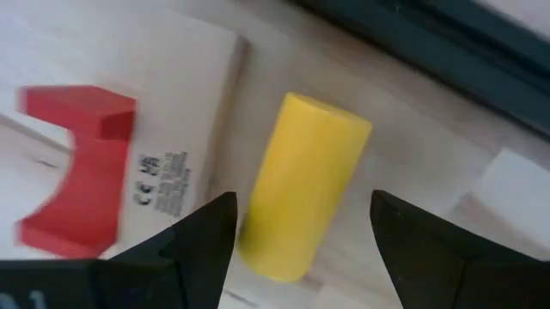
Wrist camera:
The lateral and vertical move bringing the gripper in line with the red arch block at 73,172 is 4 inches to the left and 0 inches up.
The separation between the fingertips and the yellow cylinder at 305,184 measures 1 inch.
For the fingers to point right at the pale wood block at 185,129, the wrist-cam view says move up.
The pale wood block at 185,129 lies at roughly 4 inches from the camera.
